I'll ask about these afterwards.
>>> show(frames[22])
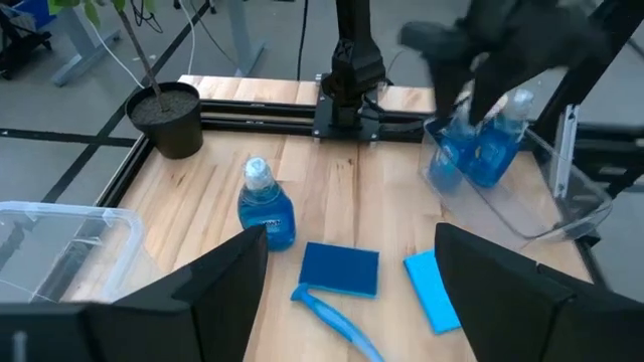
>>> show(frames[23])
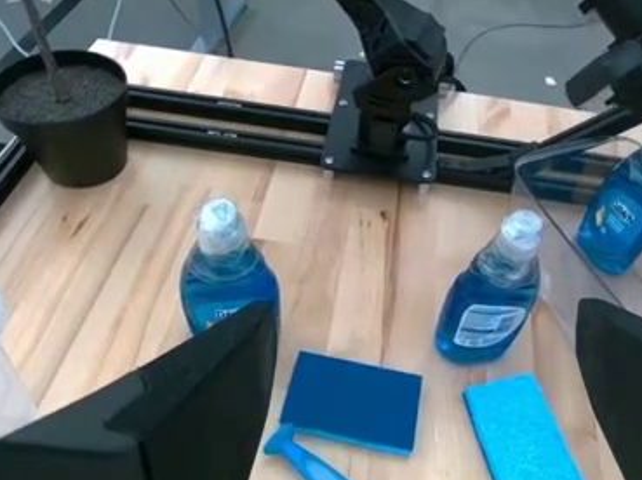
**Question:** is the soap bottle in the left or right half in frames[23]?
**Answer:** right

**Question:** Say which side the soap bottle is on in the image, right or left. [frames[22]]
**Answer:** right

